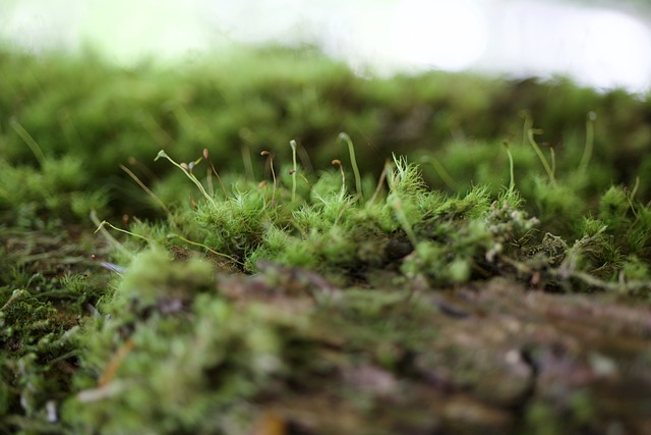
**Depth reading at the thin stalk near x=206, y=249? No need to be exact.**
6 inches

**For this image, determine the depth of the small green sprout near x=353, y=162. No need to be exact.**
7 inches

